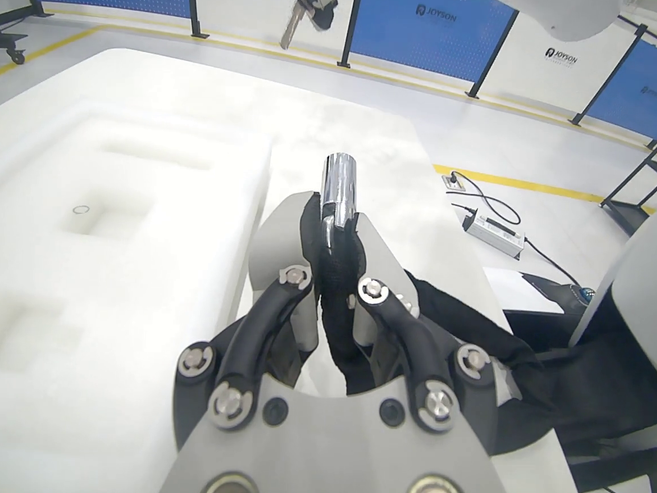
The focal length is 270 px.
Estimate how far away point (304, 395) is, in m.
0.060
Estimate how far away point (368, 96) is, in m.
2.304
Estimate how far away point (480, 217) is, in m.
1.290
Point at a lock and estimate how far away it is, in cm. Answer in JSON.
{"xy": [341, 181], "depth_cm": 13.4}
